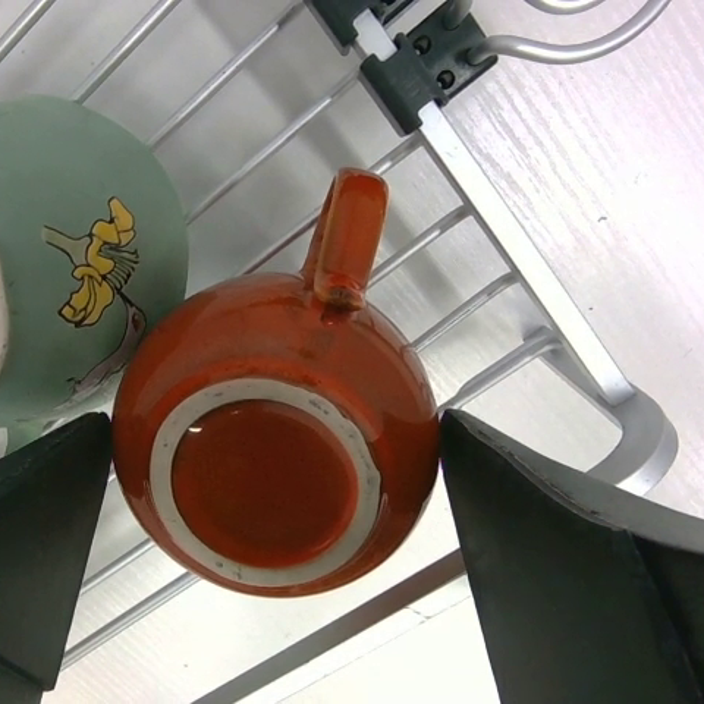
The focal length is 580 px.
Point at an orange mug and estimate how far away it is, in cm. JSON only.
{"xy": [277, 424], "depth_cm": 11.3}
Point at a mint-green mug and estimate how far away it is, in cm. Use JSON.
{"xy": [0, 264], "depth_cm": 11.3}
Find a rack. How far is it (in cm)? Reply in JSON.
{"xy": [571, 341], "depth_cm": 14.2}
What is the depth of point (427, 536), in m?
0.243
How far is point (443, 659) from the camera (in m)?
0.263
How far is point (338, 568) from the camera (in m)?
0.123
